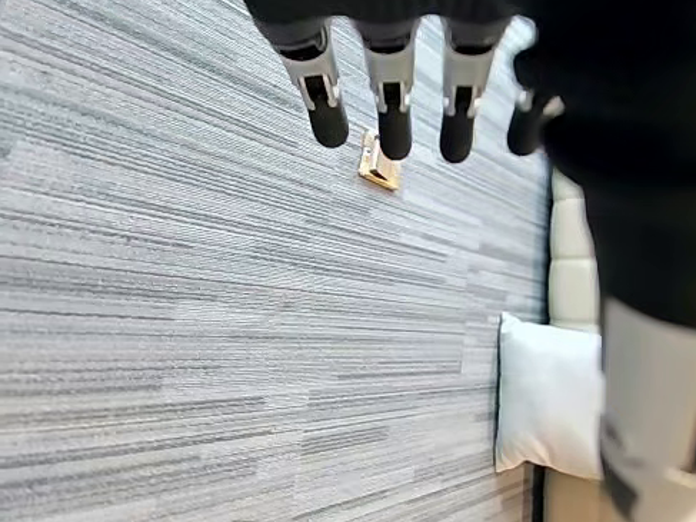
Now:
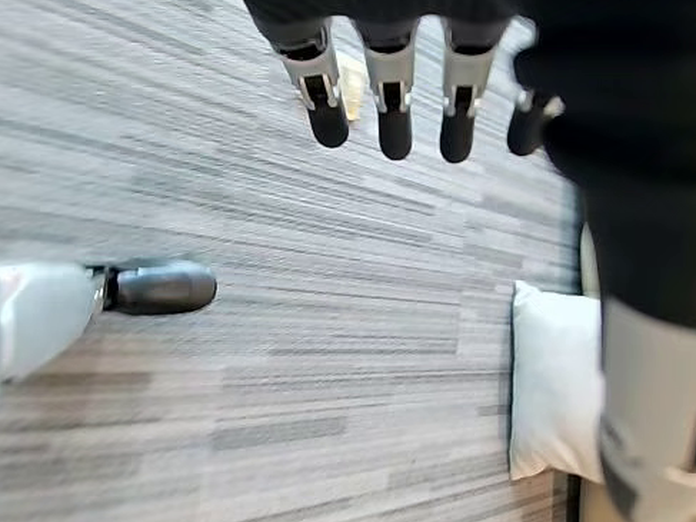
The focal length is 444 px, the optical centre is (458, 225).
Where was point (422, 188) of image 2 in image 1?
[439, 240]
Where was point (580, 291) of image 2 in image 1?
[548, 318]
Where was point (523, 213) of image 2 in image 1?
[508, 255]
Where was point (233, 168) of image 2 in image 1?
[316, 234]
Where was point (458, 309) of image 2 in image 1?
[462, 337]
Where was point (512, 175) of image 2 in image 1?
[500, 225]
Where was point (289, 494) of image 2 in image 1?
[348, 487]
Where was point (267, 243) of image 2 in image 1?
[338, 292]
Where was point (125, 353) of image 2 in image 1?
[248, 383]
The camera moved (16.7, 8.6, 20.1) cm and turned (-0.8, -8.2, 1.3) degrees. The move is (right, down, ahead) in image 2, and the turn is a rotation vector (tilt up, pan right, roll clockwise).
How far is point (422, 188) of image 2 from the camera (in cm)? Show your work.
In image 1: (439, 240)
Lens distortion: small
Without the rotation = (439, 240) rotated by (0.8, 8.2, -1.3) degrees = (503, 234)
Shift in x = 503 - 422 = 81 px
Pixels from centre = 503 - 458 = 45 px
Depth = (focal length * move right - pixels from centre * move ahead) / shift = (444 * 16.7 - 45 * 20.1) / 81 = (7414.8 - 904.5) / 81 = 6510.3 / 81 = 80.4 cm
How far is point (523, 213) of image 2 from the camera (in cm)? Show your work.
In image 1: (508, 255)
Lens distortion: small
Without the rotation = (508, 255) rotated by (0.8, 8.2, -1.3) degrees = (574, 248)
Shift in x = 574 - 523 = 51 px
Pixels from centre = 574 - 458 = 116 px
Depth = (focal length * move right - pixels from centre * move ahead) / shift = (444 * 16.7 - 116 * 20.1) / 51 = (7414.8 - 2331.6) / 51 = 5083.2 / 51 = 99.7 cm
